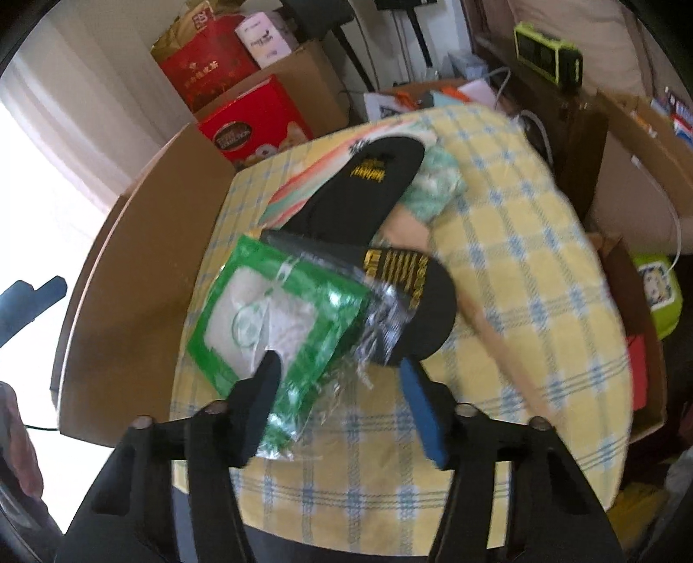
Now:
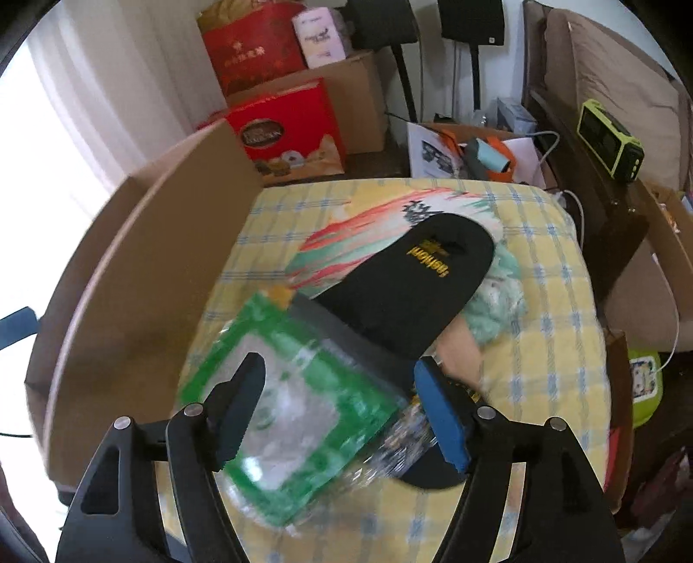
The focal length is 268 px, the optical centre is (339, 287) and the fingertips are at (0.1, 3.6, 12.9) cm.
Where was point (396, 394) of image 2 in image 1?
[362, 276]
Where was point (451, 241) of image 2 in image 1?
[381, 153]
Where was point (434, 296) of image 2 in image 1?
[375, 197]
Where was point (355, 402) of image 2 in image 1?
[329, 295]
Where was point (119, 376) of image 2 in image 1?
[125, 352]
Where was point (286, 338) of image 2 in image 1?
[269, 262]
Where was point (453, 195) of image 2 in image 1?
[389, 127]
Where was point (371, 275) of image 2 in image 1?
[323, 198]
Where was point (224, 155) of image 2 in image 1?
[195, 151]
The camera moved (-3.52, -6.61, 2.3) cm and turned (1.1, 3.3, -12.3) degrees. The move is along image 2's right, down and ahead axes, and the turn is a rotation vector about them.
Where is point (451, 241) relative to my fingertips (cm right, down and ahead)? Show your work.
In image 1: (381, 153)
Lens distortion: too large to triangulate
Estimated depth ≈ 18.9 cm
Right of the camera ≈ 8.5 cm
Down from the camera ≈ -3.5 cm
From the fingertips = (right, down, depth) - fingertips = (8.5, -3.5, 18.9) - (0.1, 3.6, 12.9) = (8.4, -7.1, 6.0) cm
If I closed now, would that point be between the fingertips? no
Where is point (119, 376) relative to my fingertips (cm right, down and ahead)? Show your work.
In image 1: (125, 352)
Lens distortion: too large to triangulate
Estimated depth ≈ 14.2 cm
Right of the camera ≈ -16.7 cm
Down from the camera ≈ 6.7 cm
From the fingertips = (right, down, depth) - fingertips = (-16.7, 6.7, 14.2) - (0.1, 3.6, 12.9) = (-16.8, 3.1, 1.3) cm
If I closed now, would that point be between the fingertips? no
